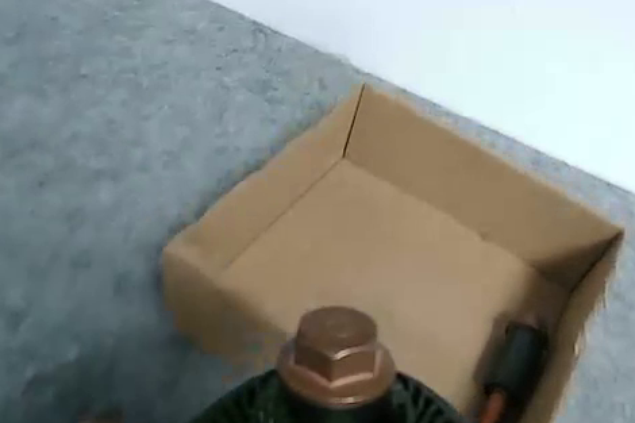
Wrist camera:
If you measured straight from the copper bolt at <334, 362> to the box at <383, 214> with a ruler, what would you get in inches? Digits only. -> 9
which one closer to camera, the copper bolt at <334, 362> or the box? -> copper bolt
